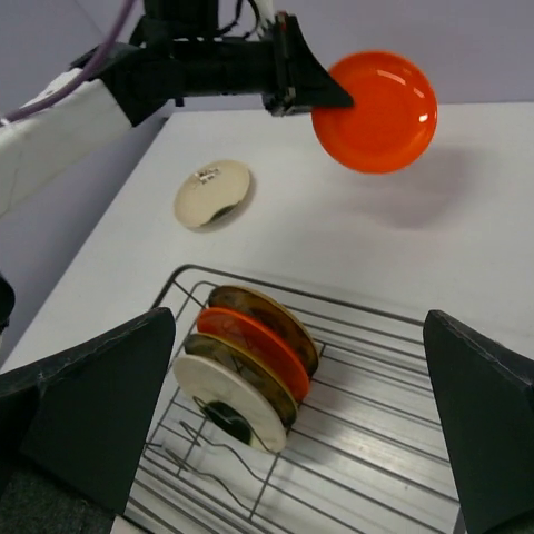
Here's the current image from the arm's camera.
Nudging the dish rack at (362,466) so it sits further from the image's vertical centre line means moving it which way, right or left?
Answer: Right
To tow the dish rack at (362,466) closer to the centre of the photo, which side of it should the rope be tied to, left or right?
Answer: Left
